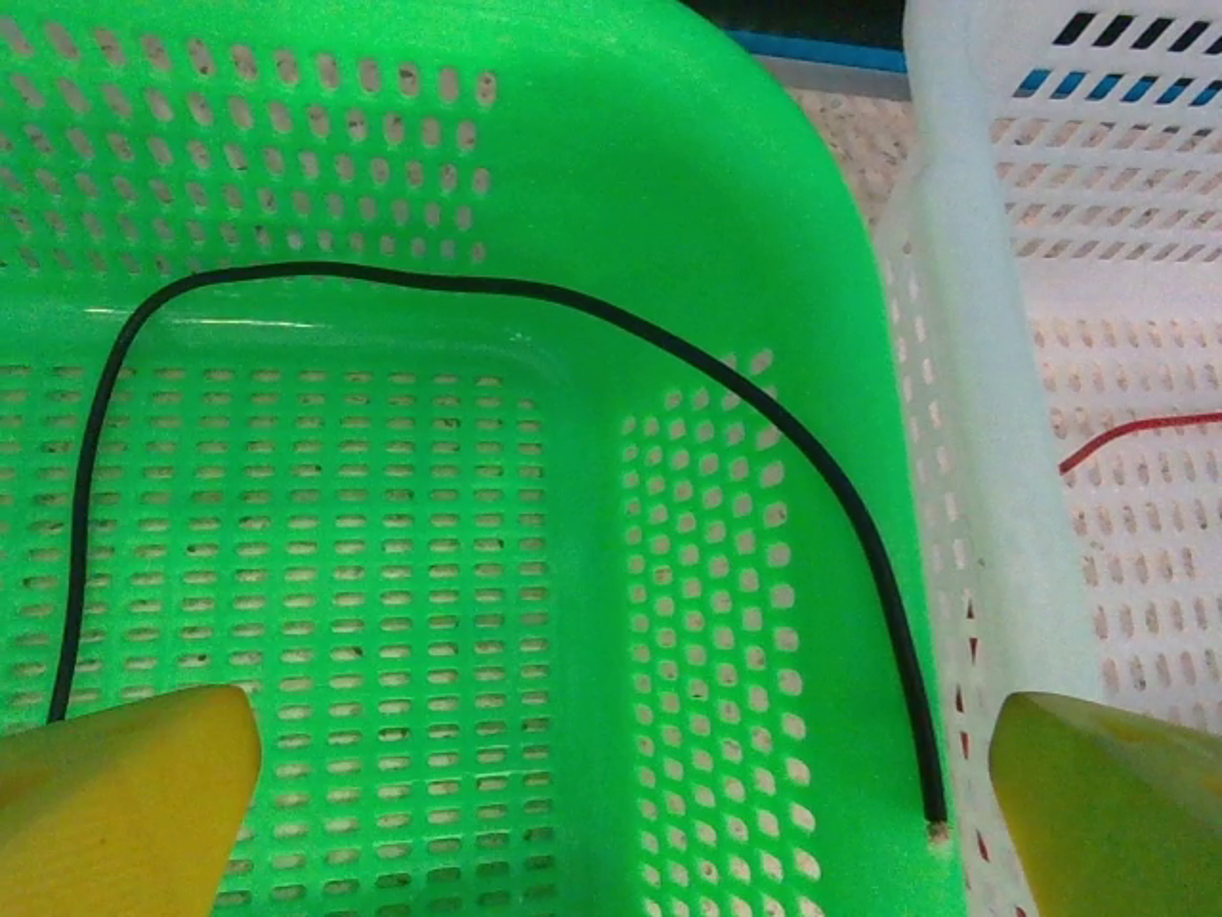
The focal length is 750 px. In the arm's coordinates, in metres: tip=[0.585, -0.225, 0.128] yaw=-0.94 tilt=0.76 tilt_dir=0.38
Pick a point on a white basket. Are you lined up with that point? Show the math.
White basket: pixel (1054, 214)
Where the gripper would land if lowered vertically: (528, 691)
Gap right in the image ≈ 0.152 m
Gap up in the image ≈ 0.140 m
Image right, in the arm's axes = (cos(yaw), sin(yaw)) = (cos(-0.94), sin(-0.94)) = (0.590, -0.808)
Image up, in the arm's axes = (-sin(yaw), cos(yaw)) = (0.808, 0.590)
Move = gap right × image right + gap up × image up = 0.152 × (0.590, -0.808) + 0.140 × (0.808, 0.590) = (0.203, -0.040) m
New position = tip + move = (0.585, -0.225) + (0.203, -0.040) = (0.788, -0.265) m
Length of the move = √(0.203² + (-0.040)²) = 0.207 m
Lined up (within 0.02 m)? 0.207 ≥ 0.02, so no
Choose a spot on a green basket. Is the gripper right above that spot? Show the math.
Green basket: pixel (545, 619)
Where the gripper would land if lowered vertically: (528, 691)
Gap right in the image ≈ 0.004 m
Gap up in the image ≈ 0.018 m
Image right, in the arm's axes = (cos(yaw), sin(yaw)) = (cos(-0.94), sin(-0.94)) = (0.590, -0.808)
Image up, in the arm's axes = (-sin(yaw), cos(yaw)) = (0.808, 0.590)
Move = gap right × image right + gap up × image up = 0.004 × (0.590, -0.808) + 0.018 × (0.808, 0.590) = (0.017, 0.007) m
New position = tip + move = (0.585, -0.225) + (0.017, 0.007) = (0.602, -0.218) m
Length of the move = √(0.017² + 0.007²) = 0.018 m
Lined up (within 0.02 m)? 0.018 < 0.02, so yes
